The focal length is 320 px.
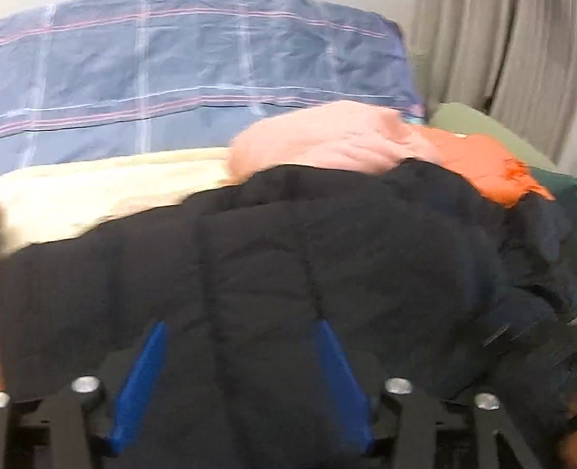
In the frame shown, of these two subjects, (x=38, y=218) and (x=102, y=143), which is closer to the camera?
(x=38, y=218)

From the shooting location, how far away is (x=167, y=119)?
0.758m

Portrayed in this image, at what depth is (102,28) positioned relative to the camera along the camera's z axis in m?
0.679

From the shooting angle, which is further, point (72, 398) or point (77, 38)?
point (77, 38)

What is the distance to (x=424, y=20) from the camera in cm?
121.5

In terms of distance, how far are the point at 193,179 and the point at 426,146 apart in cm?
39.1

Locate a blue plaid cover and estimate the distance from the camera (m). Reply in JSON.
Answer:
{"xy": [189, 68], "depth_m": 0.799}

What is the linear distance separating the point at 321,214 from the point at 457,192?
7.96 inches

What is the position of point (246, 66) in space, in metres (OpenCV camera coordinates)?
(-0.112, -0.506, 0.863)

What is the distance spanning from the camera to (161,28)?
0.752 metres

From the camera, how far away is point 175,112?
0.768m

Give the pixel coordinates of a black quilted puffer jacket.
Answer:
(266, 265)

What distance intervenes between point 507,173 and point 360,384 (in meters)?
0.507

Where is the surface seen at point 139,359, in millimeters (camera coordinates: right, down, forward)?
(-43, 37, 82)

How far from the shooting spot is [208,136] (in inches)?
30.27

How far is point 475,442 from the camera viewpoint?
0.053 meters

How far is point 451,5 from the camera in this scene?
1039mm

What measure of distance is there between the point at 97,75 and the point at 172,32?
10.01 inches

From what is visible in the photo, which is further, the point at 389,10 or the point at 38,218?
the point at 389,10

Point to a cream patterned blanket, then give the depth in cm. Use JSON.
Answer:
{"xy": [74, 188], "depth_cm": 47.4}
